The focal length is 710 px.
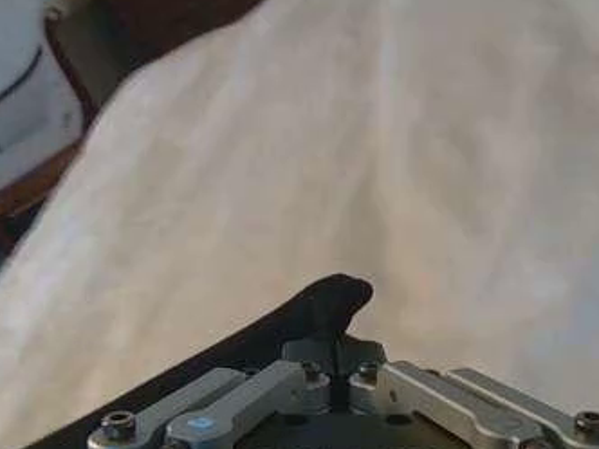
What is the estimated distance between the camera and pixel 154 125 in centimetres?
110.3

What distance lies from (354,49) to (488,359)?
0.537 m

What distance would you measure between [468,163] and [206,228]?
282mm

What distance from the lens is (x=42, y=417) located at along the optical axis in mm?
582

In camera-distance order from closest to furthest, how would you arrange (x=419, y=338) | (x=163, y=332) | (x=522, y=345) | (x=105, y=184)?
1. (x=522, y=345)
2. (x=419, y=338)
3. (x=163, y=332)
4. (x=105, y=184)

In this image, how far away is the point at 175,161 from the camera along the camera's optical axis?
0.903 metres

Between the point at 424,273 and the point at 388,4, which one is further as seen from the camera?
the point at 388,4

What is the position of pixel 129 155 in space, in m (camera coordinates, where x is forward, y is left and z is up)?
(1.052, 0.255, 0.103)

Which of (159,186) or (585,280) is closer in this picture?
(585,280)

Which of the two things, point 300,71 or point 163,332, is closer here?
point 163,332

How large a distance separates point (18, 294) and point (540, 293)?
2.332 feet

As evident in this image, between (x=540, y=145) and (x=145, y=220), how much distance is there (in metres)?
0.472

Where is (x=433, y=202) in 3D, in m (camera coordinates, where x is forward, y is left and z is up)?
(0.494, -0.094, 0.015)

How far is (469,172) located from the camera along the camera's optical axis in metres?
0.494

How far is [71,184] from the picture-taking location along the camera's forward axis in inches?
46.47

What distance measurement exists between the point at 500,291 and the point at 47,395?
1.328ft

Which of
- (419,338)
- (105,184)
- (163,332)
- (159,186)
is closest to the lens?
(419,338)

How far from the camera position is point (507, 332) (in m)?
0.375

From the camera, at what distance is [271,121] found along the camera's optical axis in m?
0.810

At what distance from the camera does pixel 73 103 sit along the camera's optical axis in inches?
119.37

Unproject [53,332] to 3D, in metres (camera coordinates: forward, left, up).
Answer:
(0.702, 0.244, -0.107)

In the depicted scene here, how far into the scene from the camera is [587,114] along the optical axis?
46.3 centimetres

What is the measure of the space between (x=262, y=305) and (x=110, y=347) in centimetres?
17.0
